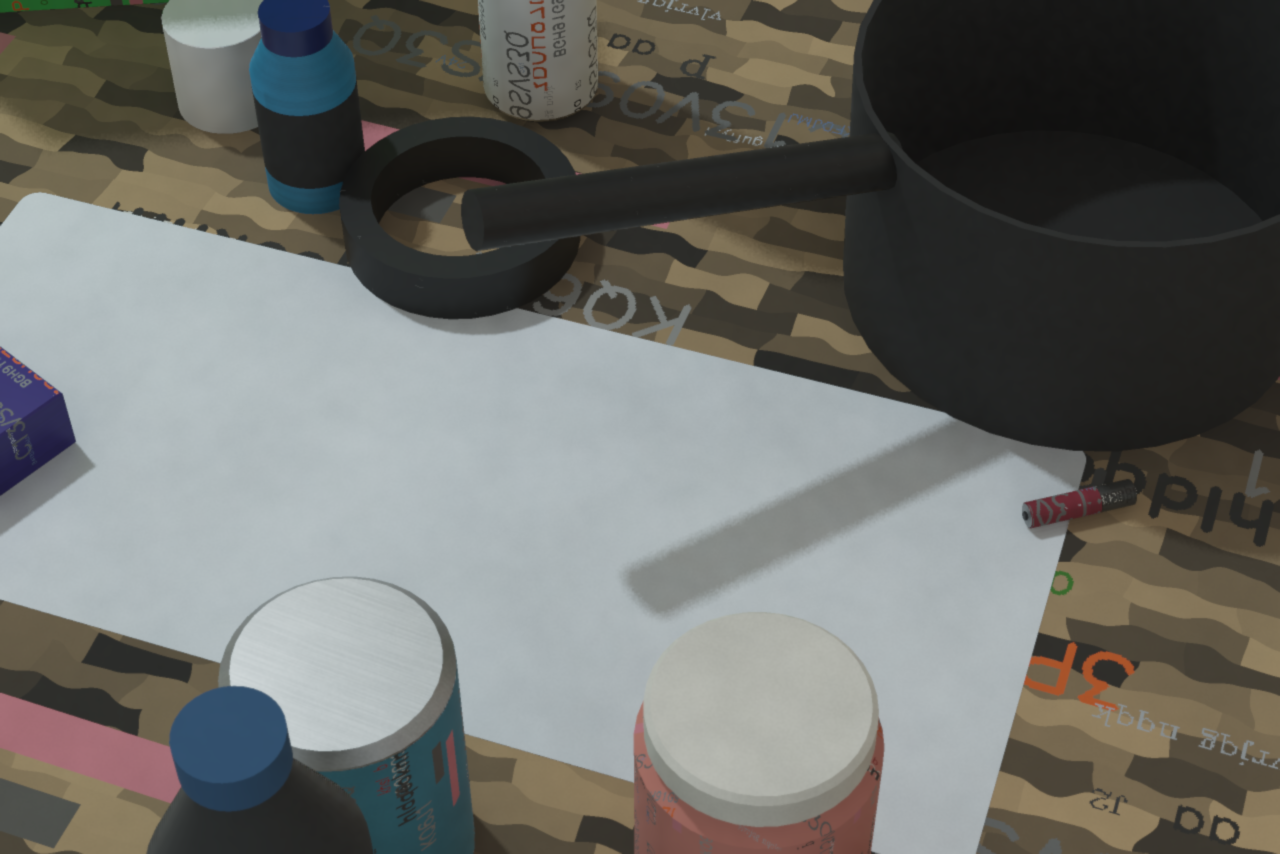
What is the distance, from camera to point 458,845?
761mm

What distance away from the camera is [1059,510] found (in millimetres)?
882

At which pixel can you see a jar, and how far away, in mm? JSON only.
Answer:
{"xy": [757, 743], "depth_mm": 663}

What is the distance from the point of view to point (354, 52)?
1.084 meters

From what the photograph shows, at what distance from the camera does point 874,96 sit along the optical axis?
958 mm

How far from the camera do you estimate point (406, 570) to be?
0.874 meters

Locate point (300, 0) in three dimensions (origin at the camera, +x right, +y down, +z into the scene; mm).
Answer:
(-142, -178, 957)

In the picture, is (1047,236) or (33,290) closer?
(1047,236)

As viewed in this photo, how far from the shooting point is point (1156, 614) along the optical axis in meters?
0.860

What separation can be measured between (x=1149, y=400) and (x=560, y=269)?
25.4 cm

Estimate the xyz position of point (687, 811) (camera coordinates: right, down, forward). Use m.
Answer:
(0.014, 0.112, 0.668)

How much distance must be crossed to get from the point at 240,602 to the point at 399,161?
0.233 meters

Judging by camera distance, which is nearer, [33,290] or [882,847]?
[882,847]

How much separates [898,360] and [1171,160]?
186mm

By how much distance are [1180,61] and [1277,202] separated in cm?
7.4

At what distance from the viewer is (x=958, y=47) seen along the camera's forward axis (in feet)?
3.248

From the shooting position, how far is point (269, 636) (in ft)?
2.352

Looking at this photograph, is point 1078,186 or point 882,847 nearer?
point 882,847
